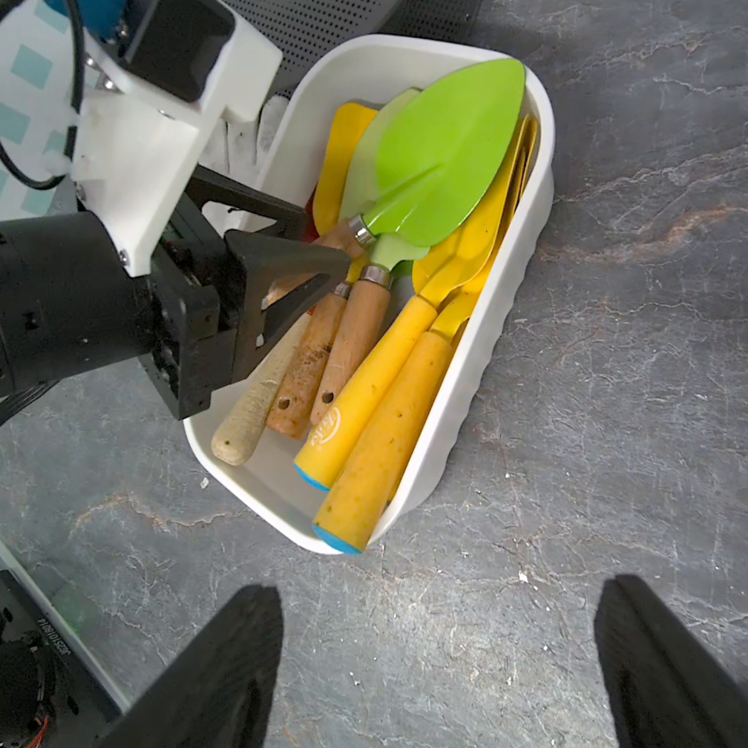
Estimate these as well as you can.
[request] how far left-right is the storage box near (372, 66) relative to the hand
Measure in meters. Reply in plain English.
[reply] Seen from the wrist camera, the storage box near (372, 66) is offset from the fingertips by 0.041m left.
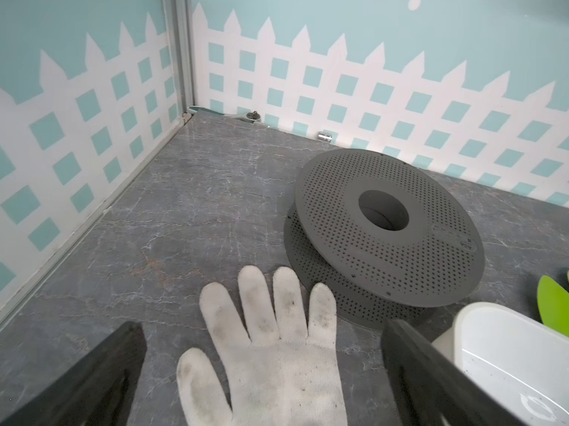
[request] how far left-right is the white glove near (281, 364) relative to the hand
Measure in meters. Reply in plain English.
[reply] Seen from the wrist camera, the white glove near (281, 364) is offset from the fingertips by 0.020m right.
